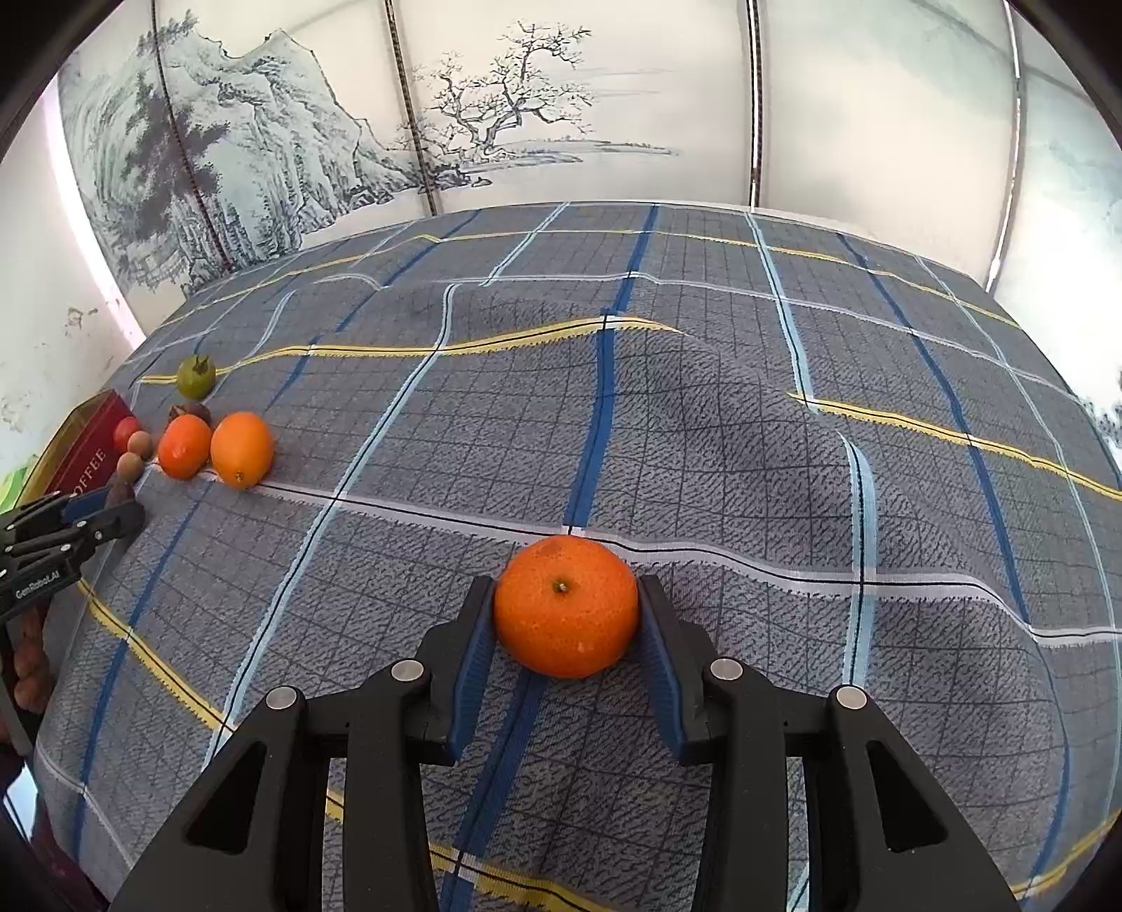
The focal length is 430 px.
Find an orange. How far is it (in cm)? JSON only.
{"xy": [566, 600], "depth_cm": 10.0}
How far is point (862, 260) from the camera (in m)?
0.299
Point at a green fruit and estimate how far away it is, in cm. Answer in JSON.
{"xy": [200, 372], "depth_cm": 24.7}
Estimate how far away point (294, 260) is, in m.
0.493
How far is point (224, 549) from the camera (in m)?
0.156
